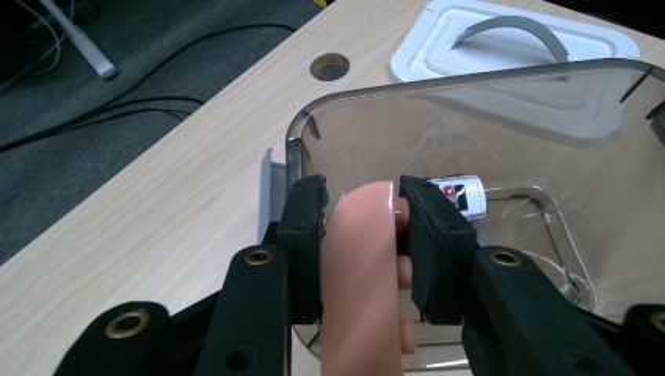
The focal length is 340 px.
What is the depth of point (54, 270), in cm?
33.2
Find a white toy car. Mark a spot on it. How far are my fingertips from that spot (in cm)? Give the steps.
Where the fingertips would meet: pixel (361, 210), depth ≈ 11.4 cm
White toy car: pixel (460, 187), depth ≈ 26.9 cm
Forward = object depth − fingertip depth = 26.9 − 11.4 = 15.5 cm
Right of the fingertips ≈ 9.2 cm
Down from the fingertips ≈ -0.8 cm
Straight-line distance = √(forward² + right² + down²) = √(15.5² + 9.2² + (-0.8)²) = 18.0 cm
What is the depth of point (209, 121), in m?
0.402
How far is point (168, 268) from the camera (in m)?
0.318
